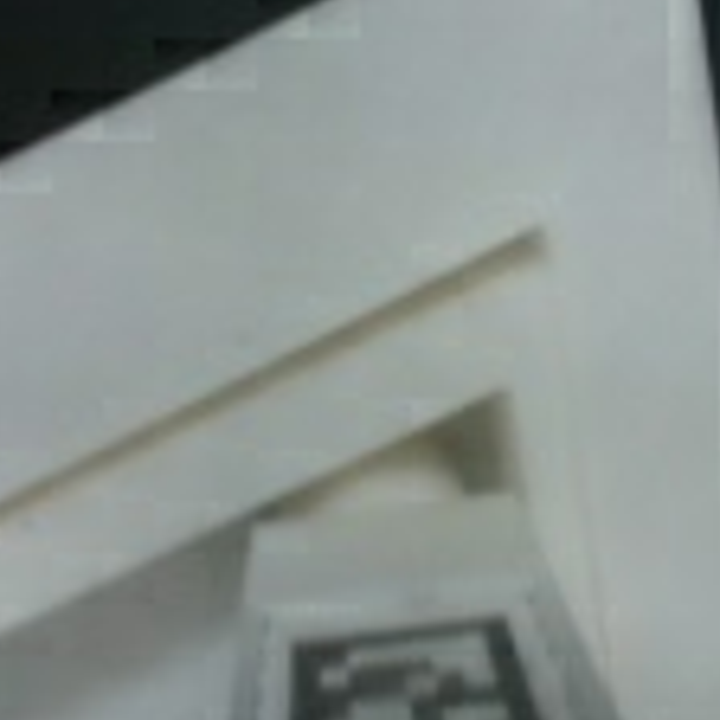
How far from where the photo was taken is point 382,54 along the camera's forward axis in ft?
0.364

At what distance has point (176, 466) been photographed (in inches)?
4.51

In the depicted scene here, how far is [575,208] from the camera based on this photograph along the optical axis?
0.371ft

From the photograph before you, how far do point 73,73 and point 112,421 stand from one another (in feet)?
0.118

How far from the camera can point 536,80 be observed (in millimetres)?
112

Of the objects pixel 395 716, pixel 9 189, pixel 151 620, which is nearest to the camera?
pixel 395 716

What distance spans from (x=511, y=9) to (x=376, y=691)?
0.052 meters

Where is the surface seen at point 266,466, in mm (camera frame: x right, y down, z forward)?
(-11, 7, 115)

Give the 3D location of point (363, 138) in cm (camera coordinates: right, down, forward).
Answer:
(0.0, -1.4, 11.2)

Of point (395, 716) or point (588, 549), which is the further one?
point (588, 549)

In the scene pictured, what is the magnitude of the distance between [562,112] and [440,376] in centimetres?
2.1

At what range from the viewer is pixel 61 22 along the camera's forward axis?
0.447 feet

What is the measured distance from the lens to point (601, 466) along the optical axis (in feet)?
0.380

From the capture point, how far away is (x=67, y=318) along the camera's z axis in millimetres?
113

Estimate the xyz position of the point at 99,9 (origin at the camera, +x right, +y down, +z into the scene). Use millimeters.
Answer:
(-35, -26, 136)

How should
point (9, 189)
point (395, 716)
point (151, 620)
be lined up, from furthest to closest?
point (151, 620) > point (9, 189) > point (395, 716)

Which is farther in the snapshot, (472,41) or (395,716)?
(472,41)

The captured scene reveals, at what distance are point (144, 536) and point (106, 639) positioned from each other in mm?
31

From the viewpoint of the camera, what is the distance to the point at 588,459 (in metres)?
0.116

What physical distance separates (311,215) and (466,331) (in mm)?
19

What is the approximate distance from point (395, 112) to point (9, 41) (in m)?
0.057

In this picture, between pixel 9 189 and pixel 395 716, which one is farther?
pixel 9 189

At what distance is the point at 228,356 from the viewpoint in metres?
0.113
